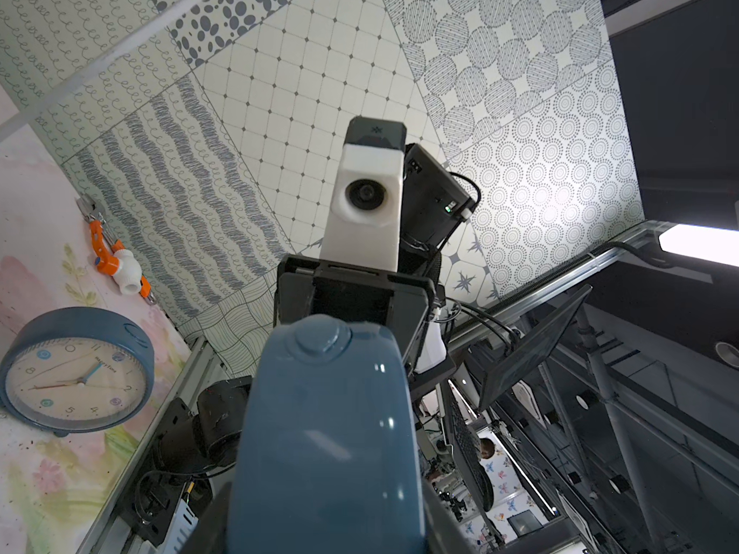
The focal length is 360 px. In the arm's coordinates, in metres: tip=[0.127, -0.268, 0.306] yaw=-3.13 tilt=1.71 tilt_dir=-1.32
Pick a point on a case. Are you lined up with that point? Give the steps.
Case: at (328, 474)
Where the gripper would land if it went straight down: below the picture
Offset right in the picture ≈ -0.016 m
Offset up in the picture ≈ -0.017 m (measured parallel to the ground, though from here the point appears above the landing spot)
Picture right, in the arm's axes = (cos(yaw), sin(yaw)) = (cos(-3.13), sin(-3.13)) = (-1.000, -0.012)
Picture up, in the arm's axes = (-sin(yaw), cos(yaw)) = (0.012, -1.000)
Move = offset right · picture right + offset up · picture up = -0.016 · (-1.000, -0.012) + (-0.017) · (0.012, -1.000) = (0.016, 0.017) m
New position = tip + move = (0.127, -0.268) + (0.016, 0.017) = (0.143, -0.251) m
Distance to move = √(0.016² + 0.017²) = 0.023 m
Lined up (within 0.02 m)? 0.023 ≥ 0.02, so no
